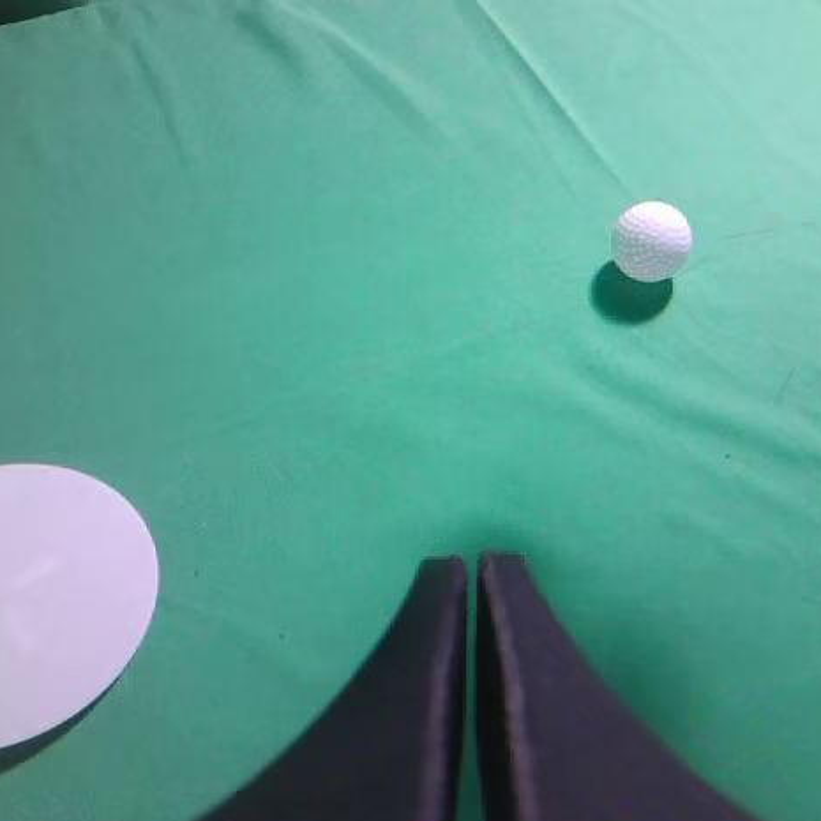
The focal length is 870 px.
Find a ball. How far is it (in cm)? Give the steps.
Pixel: (652, 239)
Edge pixels: (613, 241), (692, 241)
Size in the image = 692 - 613 = 79 px
Actual size ≈ 3.9 cm
Depth = focal length * actual size / size in the image = 870 * 3.9 / 79 = 42.9 cm
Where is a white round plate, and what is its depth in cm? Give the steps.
Pixel: (29, 574)
Edge pixels: (28, 465), (28, 738)
Size in the image = 738 - 465 = 273 px
Actual size ≈ 11.5 cm
Depth = focal length * actual size / size in the image = 870 * 11.5 / 273 = 36.6 cm
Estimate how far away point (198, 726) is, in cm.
32.5
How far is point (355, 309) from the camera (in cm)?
44.2
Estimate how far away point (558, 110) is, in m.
0.54
